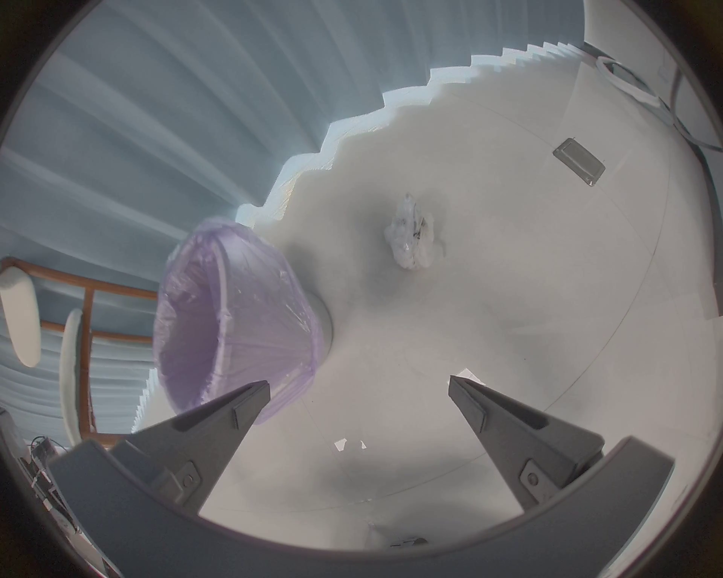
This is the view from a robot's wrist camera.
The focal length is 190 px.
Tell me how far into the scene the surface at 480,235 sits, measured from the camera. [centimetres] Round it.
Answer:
I'd say 31 cm.
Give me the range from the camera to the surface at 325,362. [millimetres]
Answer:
Depth: 367 mm.
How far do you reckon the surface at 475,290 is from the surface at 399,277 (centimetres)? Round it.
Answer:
Around 13 cm.
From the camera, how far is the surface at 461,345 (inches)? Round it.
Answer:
Approximately 11 in.
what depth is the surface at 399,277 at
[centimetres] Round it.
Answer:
35 cm, roughly.
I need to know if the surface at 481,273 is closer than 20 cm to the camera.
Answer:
No
